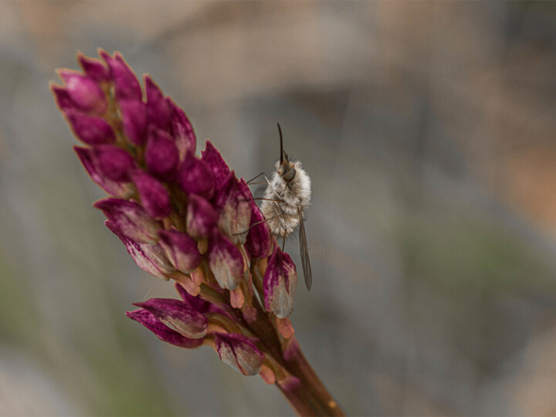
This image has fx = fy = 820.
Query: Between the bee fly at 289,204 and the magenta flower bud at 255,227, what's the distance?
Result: 1.1 cm
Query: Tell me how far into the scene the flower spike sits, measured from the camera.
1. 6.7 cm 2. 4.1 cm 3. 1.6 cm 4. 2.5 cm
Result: 1.
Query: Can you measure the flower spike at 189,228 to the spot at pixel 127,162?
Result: 0.7 cm
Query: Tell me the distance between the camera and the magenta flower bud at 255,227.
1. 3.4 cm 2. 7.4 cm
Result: 2.
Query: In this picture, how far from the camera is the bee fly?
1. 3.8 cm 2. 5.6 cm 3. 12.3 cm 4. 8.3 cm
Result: 4.
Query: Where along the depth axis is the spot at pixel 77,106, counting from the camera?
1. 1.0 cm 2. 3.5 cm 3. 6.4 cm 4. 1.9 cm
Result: 3.
